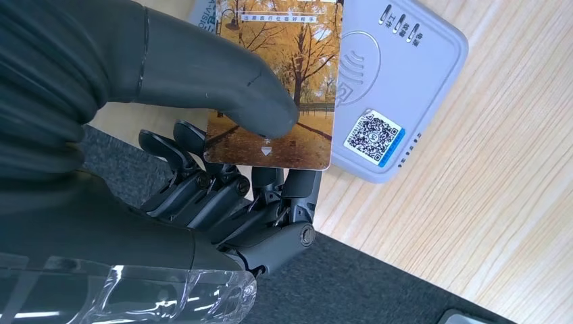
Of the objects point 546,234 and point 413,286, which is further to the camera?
point 413,286

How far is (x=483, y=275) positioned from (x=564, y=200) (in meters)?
0.073

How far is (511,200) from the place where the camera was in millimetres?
193

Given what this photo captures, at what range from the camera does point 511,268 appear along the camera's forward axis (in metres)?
0.206

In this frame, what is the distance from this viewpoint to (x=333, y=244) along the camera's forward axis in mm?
1052

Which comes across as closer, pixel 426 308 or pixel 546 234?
pixel 546 234

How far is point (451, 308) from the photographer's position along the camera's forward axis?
3.904ft

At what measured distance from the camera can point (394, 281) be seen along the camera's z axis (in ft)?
3.690

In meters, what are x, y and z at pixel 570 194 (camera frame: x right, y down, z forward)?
(0.191, 0.019, 0.194)

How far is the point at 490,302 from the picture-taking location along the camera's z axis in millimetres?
213

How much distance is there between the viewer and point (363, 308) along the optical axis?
1140 mm

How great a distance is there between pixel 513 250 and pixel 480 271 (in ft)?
0.088

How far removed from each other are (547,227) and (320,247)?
2.914 ft

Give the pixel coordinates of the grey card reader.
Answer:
[405, 88]

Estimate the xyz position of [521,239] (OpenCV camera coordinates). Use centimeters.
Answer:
(16.5, 5.1, 20.1)

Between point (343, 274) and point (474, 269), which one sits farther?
point (343, 274)

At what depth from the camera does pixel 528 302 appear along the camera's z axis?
215mm
